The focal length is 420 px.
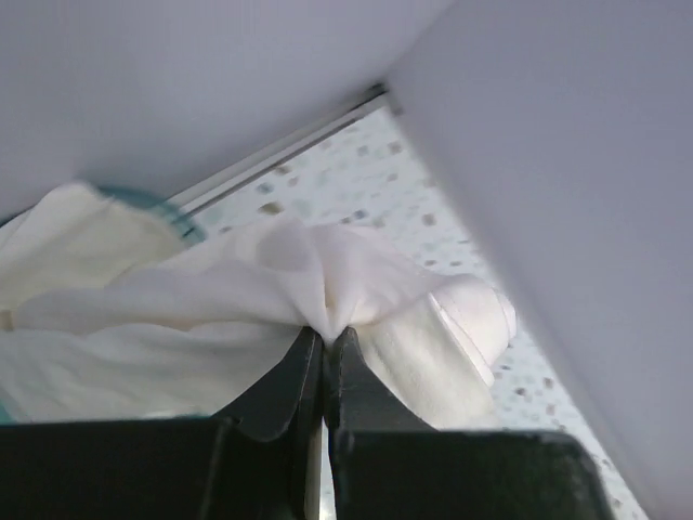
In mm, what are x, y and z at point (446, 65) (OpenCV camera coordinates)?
(124, -264, 559)

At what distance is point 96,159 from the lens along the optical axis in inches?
11.84

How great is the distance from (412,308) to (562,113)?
45.5cm

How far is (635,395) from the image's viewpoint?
65.2cm

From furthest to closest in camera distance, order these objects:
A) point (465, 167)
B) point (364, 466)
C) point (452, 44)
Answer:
point (465, 167) > point (452, 44) > point (364, 466)

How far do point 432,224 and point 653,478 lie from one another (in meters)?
0.599

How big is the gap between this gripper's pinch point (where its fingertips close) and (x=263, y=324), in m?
0.024

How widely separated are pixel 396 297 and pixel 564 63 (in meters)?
0.445

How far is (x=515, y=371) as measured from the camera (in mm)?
646

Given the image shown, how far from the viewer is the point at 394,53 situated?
1.832 ft

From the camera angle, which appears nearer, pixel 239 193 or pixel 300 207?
pixel 239 193

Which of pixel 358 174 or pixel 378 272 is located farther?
pixel 358 174

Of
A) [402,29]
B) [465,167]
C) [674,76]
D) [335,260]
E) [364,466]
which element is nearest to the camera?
[364,466]

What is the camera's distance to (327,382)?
0.316ft

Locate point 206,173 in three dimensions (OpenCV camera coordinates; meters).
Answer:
(-0.165, -0.100, 0.470)

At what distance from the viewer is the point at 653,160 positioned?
458 millimetres

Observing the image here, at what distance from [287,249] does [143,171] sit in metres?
0.272

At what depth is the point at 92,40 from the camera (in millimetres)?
196

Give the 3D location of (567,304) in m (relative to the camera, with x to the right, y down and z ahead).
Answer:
(0.328, 0.063, 0.642)

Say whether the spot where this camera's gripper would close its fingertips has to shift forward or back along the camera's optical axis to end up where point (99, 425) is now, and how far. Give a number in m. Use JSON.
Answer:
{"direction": "back", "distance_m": 0.115}

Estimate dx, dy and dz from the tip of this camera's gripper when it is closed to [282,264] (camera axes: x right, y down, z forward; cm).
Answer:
(-1.9, -2.4, 1.5)

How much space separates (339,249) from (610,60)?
1.423 feet

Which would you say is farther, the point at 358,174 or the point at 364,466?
the point at 358,174

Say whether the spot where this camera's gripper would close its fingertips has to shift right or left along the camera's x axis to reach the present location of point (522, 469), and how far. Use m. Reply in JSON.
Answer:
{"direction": "right", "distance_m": 0.021}

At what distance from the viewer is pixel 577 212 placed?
551 mm

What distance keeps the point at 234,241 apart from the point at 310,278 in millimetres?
53

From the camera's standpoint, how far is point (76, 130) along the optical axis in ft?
0.831
